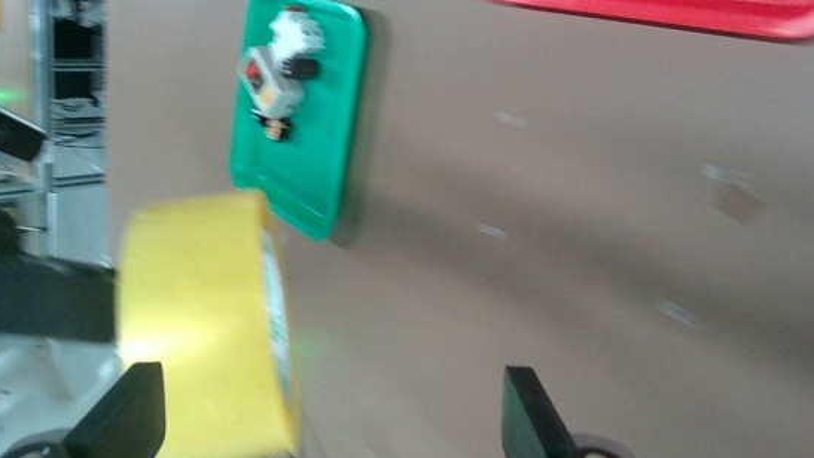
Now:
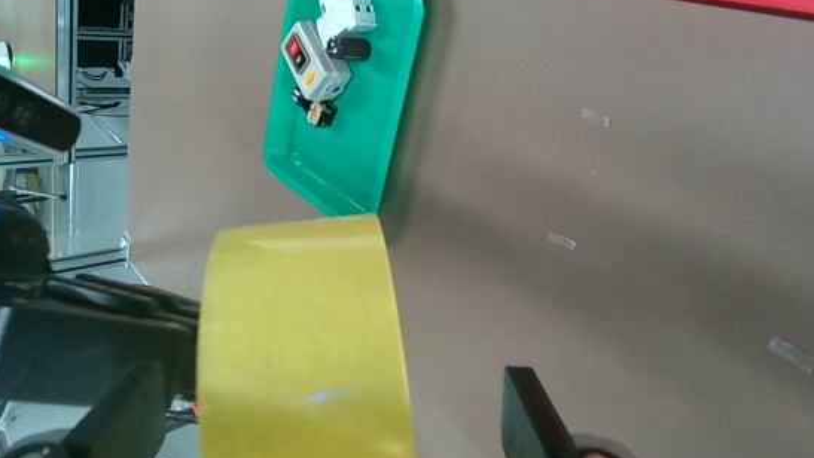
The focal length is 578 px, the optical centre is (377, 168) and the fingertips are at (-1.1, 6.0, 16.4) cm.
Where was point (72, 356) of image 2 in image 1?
[40, 303]
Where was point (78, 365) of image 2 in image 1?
[45, 310]
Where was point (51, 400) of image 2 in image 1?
[25, 336]
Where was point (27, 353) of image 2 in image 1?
[5, 305]
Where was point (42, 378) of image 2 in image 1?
[18, 323]
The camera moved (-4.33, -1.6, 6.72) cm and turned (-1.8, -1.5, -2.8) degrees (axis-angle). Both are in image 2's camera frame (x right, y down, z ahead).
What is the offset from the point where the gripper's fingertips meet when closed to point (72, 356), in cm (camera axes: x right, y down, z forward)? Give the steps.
In image 1: (40, 303)
Lens distortion: small
Without the rotation = (40, 303) rotated by (1.8, 1.5, 2.8) degrees = (56, 266)
Disparity in y = 266 - 356 = -90 px
Pixels from centre = 266 - 168 = 98 px
Depth = (focal length * move down - pixels from centre * move ahead) / disparity = (578 * (-1.6) - 98 * 6.72) / (-90) = (-924.8 - 658.56) / (-90) = -1583.36 / (-90) = 17.6 cm
Right of the camera = (x - centre x) * depth / focal length = (72 - 377) * 17.6 / 578 = -9.3 cm
Down from the camera = (y - centre y) * depth / focal length = (356 - 168) * 17.6 / 578 = 5.7 cm
From the fingertips = (right, down, depth) - fingertips = (-9.3, 5.7, 17.6) - (-1.1, 6.0, 16.4) = (-8.2, -0.3, 1.2) cm
Between the fingers? no
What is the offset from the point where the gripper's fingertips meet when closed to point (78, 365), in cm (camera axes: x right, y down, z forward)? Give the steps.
In image 1: (45, 310)
Lens distortion: small
Without the rotation = (45, 310) rotated by (1.8, 1.5, 2.8) degrees = (61, 273)
Disparity in y = 273 - 365 = -92 px
Pixels from centre = 273 - 168 = 105 px
Depth = (focal length * move down - pixels from centre * move ahead) / disparity = (578 * (-1.6) - 105 * 6.72) / (-92) = (-924.8 - 705.6) / (-92) = -1630.4 / (-92) = 17.7 cm
Right of the camera ~ -9.3 cm
Down from the camera ~ 6.1 cm
From the fingertips = (right, down, depth) - fingertips = (-9.3, 6.1, 17.7) - (-1.1, 6.0, 16.4) = (-8.2, 0.1, 1.3) cm
Between the fingers? no
